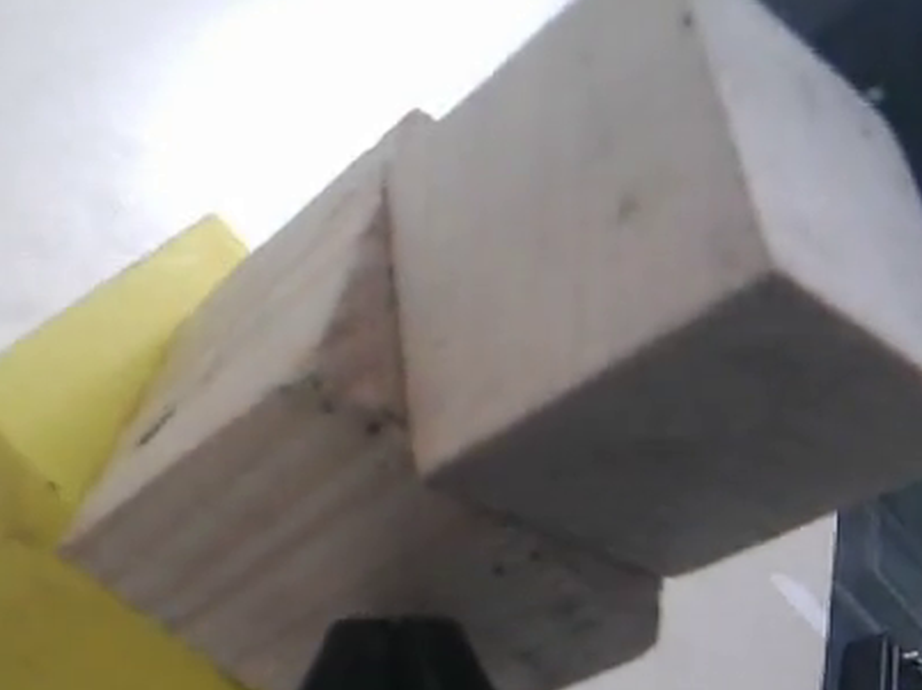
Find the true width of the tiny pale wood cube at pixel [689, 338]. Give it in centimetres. about 5.3 cm
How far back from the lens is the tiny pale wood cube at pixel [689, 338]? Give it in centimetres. about 8.4 cm
